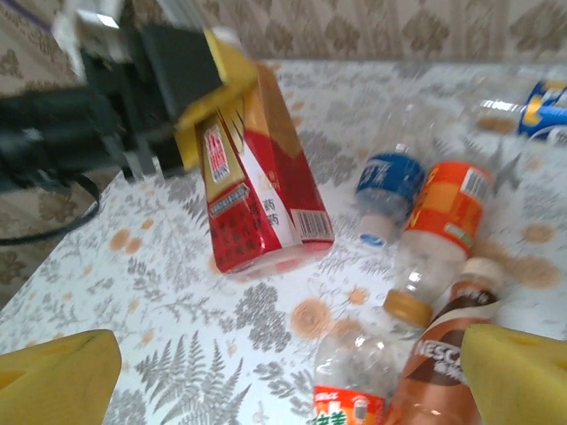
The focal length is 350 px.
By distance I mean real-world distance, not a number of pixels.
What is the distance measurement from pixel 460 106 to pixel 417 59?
13.7 cm

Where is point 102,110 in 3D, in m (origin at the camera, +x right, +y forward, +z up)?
(-0.097, 0.180, 0.054)

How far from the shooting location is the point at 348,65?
0.563 metres

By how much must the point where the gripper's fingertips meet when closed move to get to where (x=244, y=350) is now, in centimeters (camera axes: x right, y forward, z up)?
(-4.5, 27.2, -11.1)

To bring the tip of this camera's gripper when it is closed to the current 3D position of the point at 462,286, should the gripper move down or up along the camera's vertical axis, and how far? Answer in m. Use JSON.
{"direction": "down", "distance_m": 0.025}

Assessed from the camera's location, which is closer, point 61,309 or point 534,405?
point 534,405

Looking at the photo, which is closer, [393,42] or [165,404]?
[165,404]

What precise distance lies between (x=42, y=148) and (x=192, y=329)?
27.6 centimetres

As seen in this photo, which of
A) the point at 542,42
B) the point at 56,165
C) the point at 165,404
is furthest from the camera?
the point at 542,42

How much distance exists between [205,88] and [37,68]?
1.861 ft

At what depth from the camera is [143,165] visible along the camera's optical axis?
0.721 ft

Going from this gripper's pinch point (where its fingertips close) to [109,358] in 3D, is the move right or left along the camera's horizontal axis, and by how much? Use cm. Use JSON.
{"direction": "left", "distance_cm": 4.7}

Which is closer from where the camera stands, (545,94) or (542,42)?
(545,94)

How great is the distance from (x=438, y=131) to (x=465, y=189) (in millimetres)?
146

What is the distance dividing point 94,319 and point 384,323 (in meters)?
0.395

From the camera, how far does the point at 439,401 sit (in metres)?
0.225

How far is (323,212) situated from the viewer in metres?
0.221

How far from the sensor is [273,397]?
32.8cm

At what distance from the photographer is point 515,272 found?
0.305 metres

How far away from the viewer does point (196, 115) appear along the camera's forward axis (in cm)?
20.1

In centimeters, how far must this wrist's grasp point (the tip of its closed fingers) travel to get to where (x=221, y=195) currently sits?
13.1

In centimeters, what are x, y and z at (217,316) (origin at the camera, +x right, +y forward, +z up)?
(-8.0, 40.2, -12.1)

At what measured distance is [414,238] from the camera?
0.304m

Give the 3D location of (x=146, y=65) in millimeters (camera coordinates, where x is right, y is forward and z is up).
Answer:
(-77, 190, 81)

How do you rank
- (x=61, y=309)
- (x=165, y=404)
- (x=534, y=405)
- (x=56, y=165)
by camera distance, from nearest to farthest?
(x=534, y=405)
(x=56, y=165)
(x=165, y=404)
(x=61, y=309)

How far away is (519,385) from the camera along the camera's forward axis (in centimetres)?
7.3

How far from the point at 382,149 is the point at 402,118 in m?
0.057
